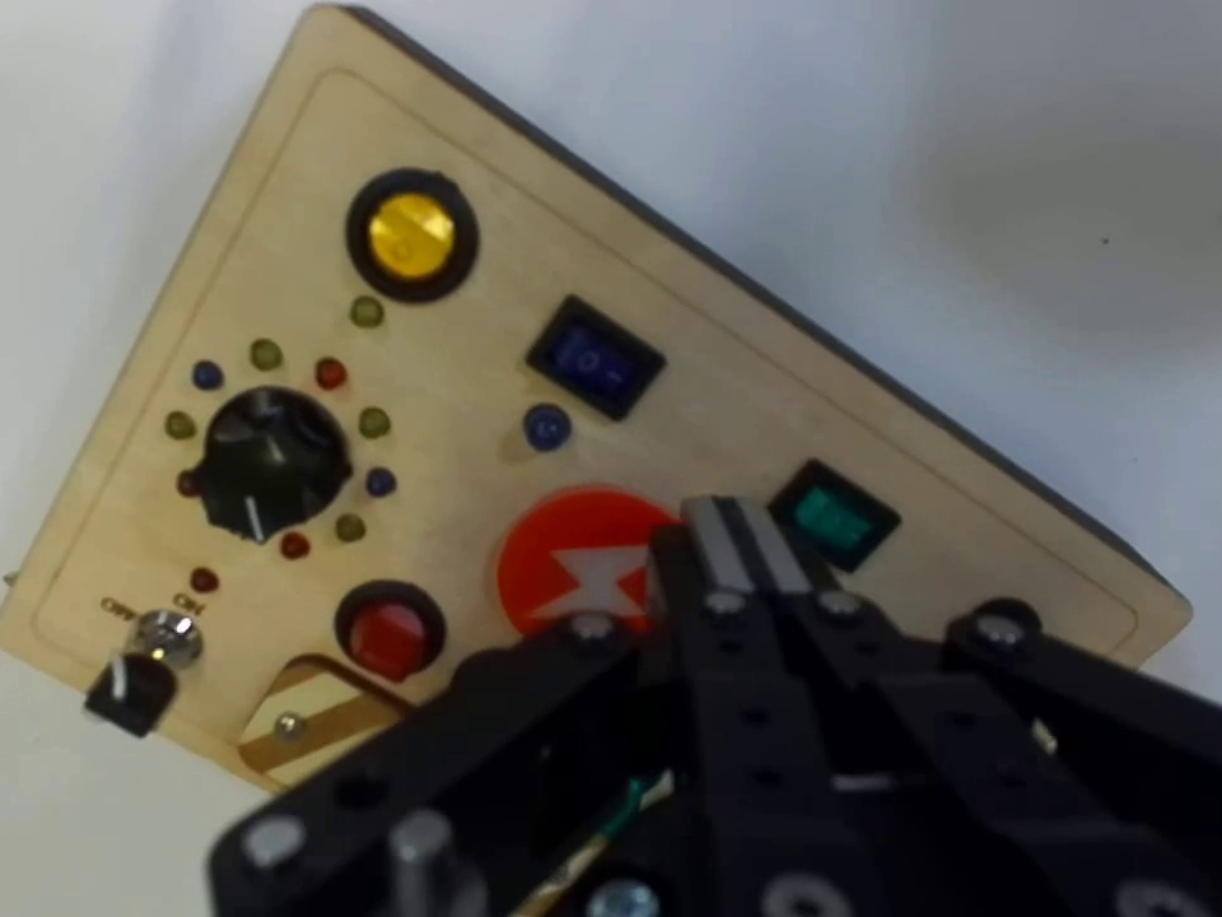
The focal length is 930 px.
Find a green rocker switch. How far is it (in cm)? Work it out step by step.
Position in the image: (833, 516)
Opposite edges: (789, 484), (876, 547)
Apparent size = √((876 - 789)² + (547 - 484)²) = 107 px
Physical size ≈ 2.0 cm
Distance from the camera = focal length · physical size / apparent size = 930 · 2.0 / 107 = 17.4 cm
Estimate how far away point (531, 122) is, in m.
0.176
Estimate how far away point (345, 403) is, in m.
0.170
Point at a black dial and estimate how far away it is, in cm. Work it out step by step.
Position in the image: (274, 460)
Opposite edges: (235, 534), (307, 398)
Apparent size = √((307 - 235)² + (534 - 398)²) = 154 px
Physical size ≈ 2.8 cm
Distance from the camera = focal length · physical size / apparent size = 930 · 2.8 / 154 = 16.9 cm
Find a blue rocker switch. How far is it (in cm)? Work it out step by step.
Position in the image: (598, 359)
Opposite edges: (547, 326), (643, 393)
Apparent size = √((643 - 547)² + (393 - 326)²) = 117 px
Physical size ≈ 2.1 cm
Distance from the camera = focal length · physical size / apparent size = 930 · 2.1 / 117 = 16.7 cm
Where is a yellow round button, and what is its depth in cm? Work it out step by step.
Position in the image: (411, 236)
Opposite edges: (411, 192), (411, 280)
Apparent size = 280 - 192 = 88 px
Physical size ≈ 1.4 cm
Distance from the camera = focal length · physical size / apparent size = 930 · 1.4 / 88 = 14.8 cm
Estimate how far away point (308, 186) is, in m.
0.156
